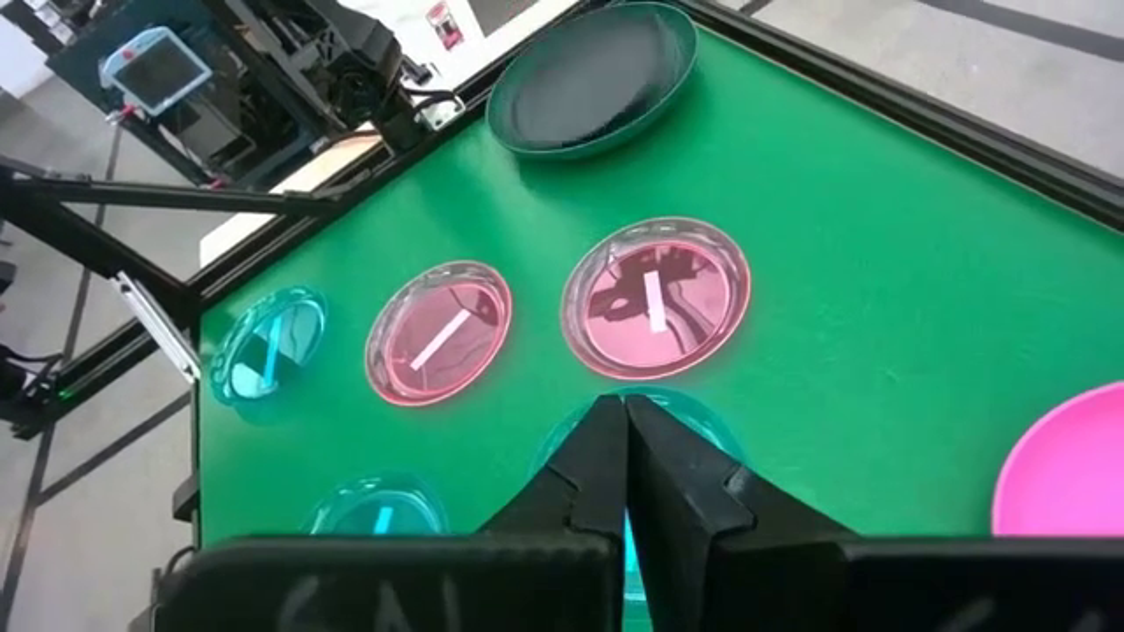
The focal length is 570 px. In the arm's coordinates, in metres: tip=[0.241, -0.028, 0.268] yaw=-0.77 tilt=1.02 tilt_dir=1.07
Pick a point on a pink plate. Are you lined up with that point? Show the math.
Pink plate: at (1059, 490)
Where the gripper would land, going straight down: (779, 611)
Offset right in the image ~ 0.151 m
Offset up in the image ~ 0.048 m
Image right, in the arm's axes = (cos(yaw), sin(yaw)) = (cos(-0.77), sin(-0.77)) = (0.718, -0.696)
Image up, in the arm's axes = (-sin(yaw), cos(yaw)) = (0.696, 0.718)
Move = offset right * image right + offset up * image up = 0.151 * (0.718, -0.696) + 0.048 * (0.696, 0.718) = (0.142, -0.071) m
New position = tip + move = (0.241, -0.028) + (0.142, -0.071) = (0.383, -0.099) m
Length of the move = sqrt(0.142**2 + (-0.071)**2) = 0.159 m
Lined up (within 0.02 m)? 0.159 >= 0.02, so no
